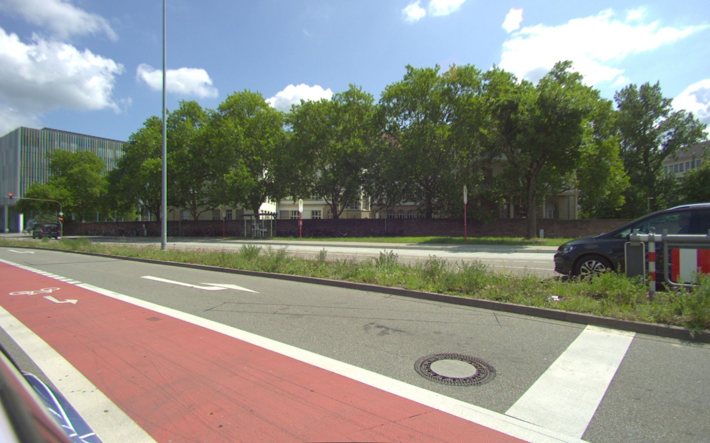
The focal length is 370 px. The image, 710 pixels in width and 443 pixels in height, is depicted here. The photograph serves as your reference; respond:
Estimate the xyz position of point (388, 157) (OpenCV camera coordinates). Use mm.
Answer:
(4306, -6725, 40625)

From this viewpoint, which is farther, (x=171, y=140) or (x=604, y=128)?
(x=171, y=140)

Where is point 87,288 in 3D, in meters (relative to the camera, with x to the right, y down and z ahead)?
(-6.15, 1.57, 8.65)

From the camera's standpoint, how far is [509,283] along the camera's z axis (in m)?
6.79

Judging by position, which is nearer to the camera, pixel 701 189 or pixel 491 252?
pixel 491 252

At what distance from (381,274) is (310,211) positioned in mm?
70064

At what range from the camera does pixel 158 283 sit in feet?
30.4

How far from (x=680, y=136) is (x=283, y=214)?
216 ft

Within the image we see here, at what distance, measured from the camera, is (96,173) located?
70.4 meters

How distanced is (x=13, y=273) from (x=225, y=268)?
24.0 feet

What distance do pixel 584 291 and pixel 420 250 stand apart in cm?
1544

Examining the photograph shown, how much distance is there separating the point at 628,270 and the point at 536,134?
18.2 m

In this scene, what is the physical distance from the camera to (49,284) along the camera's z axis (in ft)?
30.8

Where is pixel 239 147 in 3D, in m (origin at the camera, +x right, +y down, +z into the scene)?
(-12.53, -8.04, 41.79)

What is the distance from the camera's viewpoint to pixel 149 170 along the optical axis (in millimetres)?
43754

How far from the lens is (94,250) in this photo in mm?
18889

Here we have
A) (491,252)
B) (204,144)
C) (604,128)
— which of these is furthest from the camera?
(204,144)

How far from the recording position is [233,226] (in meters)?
48.8

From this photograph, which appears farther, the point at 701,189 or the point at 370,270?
the point at 701,189

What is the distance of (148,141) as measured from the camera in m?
44.4

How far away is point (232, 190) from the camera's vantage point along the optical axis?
4057 cm

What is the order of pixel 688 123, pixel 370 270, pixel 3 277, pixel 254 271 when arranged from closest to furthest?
pixel 370 270 < pixel 254 271 < pixel 3 277 < pixel 688 123

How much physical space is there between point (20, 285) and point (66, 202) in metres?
68.1
